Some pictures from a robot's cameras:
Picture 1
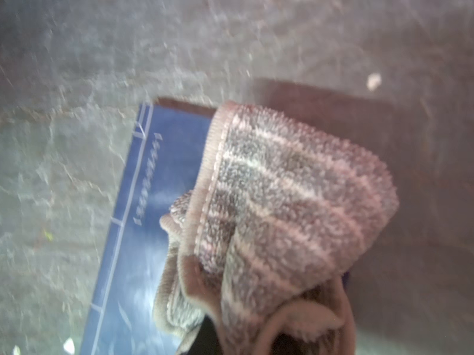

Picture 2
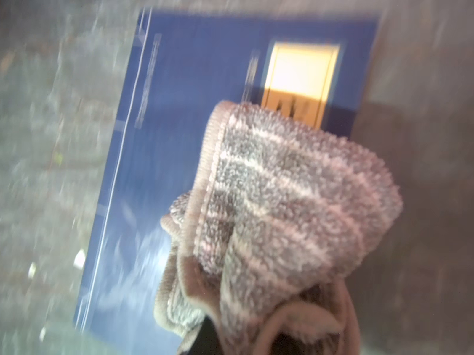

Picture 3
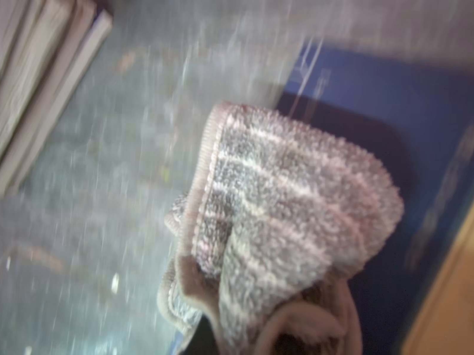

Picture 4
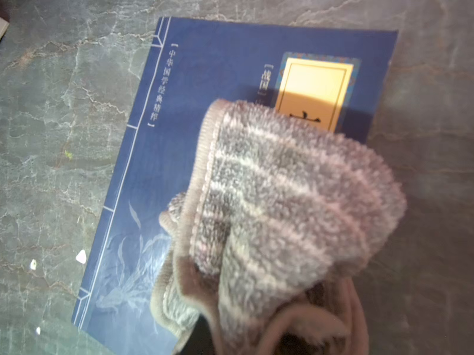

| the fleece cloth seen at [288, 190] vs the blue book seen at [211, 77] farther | blue book |
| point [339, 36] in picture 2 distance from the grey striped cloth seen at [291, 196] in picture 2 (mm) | 76 |
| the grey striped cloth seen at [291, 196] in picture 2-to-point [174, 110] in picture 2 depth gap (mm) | 52 |
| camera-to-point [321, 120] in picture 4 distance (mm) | 92 |
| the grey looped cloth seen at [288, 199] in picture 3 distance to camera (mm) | 62 |
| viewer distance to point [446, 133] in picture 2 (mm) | 86 |
